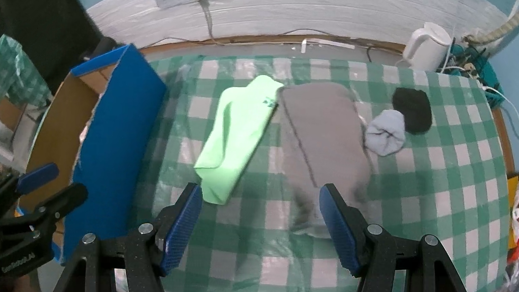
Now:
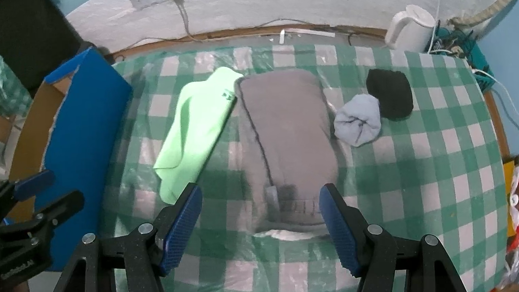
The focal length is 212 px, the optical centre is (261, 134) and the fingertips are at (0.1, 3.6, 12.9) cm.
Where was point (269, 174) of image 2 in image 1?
[312, 177]
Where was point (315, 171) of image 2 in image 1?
[350, 176]
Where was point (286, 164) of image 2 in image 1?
[325, 169]
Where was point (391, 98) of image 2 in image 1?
[413, 114]
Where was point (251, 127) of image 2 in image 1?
[294, 134]
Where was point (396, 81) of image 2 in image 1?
[418, 99]
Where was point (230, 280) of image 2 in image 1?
[266, 275]
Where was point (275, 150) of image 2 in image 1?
[316, 156]
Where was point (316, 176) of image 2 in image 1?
[350, 181]
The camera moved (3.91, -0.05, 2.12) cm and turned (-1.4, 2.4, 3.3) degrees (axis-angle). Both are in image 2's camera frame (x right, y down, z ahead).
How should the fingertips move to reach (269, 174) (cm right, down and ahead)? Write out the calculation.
Same point in image 1: (312, 177)
Lens distortion: small
Without the rotation = (312, 177) rotated by (1.4, -2.4, -3.3) degrees = (305, 169)
Shift in x = 305 - 269 = 36 px
Pixels from centre = 305 - 261 = 44 px
Depth = (focal length × move right - pixels from centre × move ahead) / shift = (212 × 3.91 - 44 × 2.12) / 36 = (828.92 - 93.28) / 36 = 735.64 / 36 = 20.4 cm
Right of the camera = (x - centre x) × depth / focal length = (269 - 261) × 20.4 / 212 = 0.8 cm
Down from the camera = (y - centre y) × depth / focal length = (174 - 134) × 20.4 / 212 = 3.8 cm
Offset = (right, down, depth) - fingertips = (0.8, 3.8, 20.4) - (0.1, 3.6, 12.9) = (0.7, 0.2, 7.5) cm
Between the fingers? no
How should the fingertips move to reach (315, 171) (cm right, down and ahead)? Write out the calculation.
Same point in image 1: (350, 176)
Lens distortion: too large to triangulate
Depth ≈ 18.8 cm
Right of the camera ≈ 5.0 cm
Down from the camera ≈ 3.4 cm
Offset = (right, down, depth) - fingertips = (5.0, 3.4, 18.8) - (0.1, 3.6, 12.9) = (4.9, -0.2, 5.9) cm
Between the fingers? no
